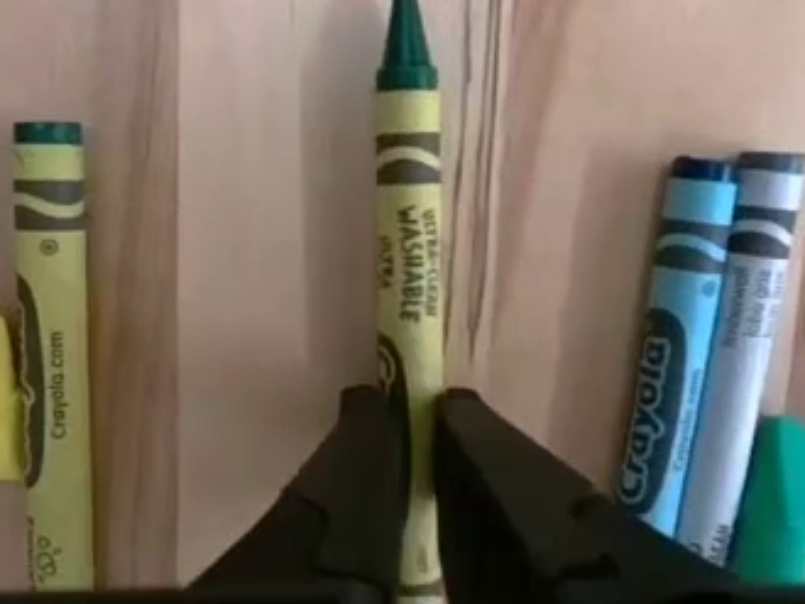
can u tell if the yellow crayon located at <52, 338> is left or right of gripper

Left, that's it.

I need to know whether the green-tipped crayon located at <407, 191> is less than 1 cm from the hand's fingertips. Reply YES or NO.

NO

